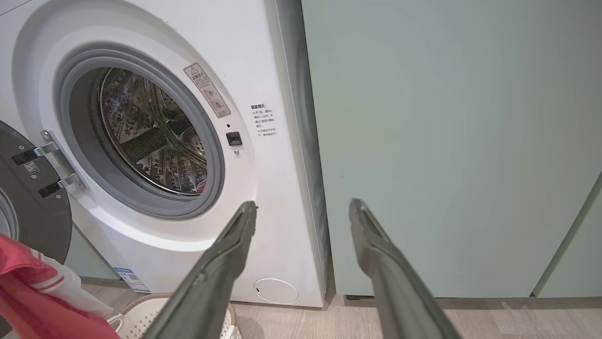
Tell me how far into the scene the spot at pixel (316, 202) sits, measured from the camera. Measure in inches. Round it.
17 in.
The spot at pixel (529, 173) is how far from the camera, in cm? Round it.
33 cm.
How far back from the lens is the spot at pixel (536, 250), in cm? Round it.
40 cm.
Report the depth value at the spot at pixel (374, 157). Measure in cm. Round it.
34 cm.
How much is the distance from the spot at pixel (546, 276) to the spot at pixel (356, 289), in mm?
373 mm.
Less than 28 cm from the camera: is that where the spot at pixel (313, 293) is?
No.
